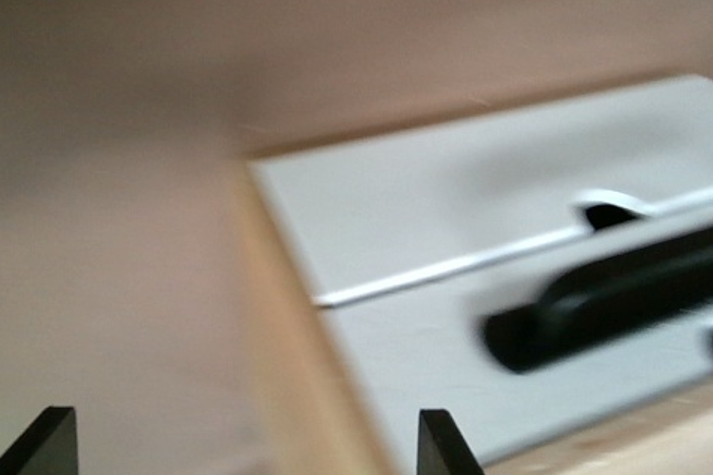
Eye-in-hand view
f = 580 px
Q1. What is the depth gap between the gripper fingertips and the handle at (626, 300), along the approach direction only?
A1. 74 mm.

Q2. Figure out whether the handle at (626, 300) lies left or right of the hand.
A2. Right.

